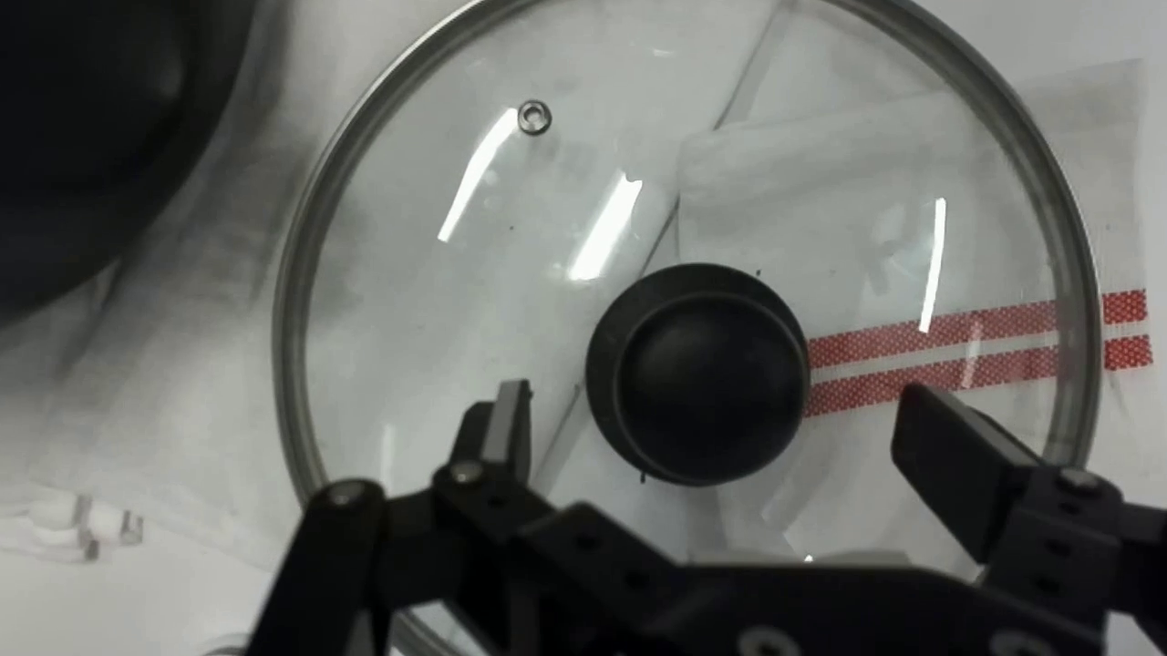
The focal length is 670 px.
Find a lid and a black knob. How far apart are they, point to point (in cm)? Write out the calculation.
Lid: at (698, 210), depth ≈ 21.2 cm
Black knob: at (698, 367), depth ≈ 16.5 cm
Gap across the image ≈ 4.8 cm
Depth gap = 21.2 − 16.5 = 4.7 cm
Total distance = √(gap across the image² + depth gap²) = √(4.8² + 4.7²) = 6.7 cm
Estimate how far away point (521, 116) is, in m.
0.21
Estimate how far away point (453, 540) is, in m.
0.11
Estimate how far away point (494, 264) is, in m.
0.21
